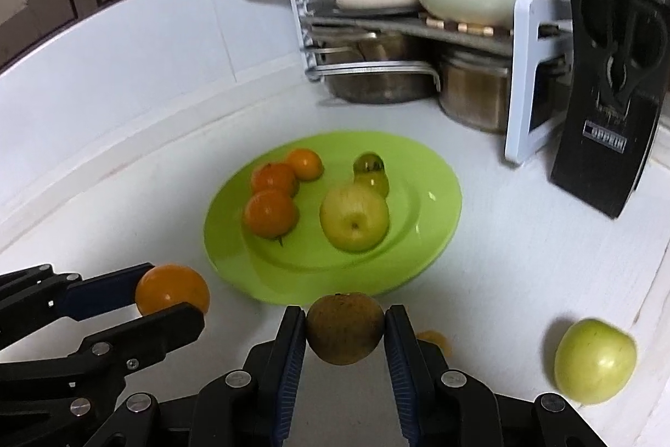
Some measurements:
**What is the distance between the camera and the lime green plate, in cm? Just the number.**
24.8

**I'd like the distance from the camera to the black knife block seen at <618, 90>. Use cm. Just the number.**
18.6

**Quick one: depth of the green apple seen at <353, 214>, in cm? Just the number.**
22.9

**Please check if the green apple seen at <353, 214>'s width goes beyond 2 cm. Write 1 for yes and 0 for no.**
1

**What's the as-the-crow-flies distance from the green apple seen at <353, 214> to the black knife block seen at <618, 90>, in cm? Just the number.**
23.7

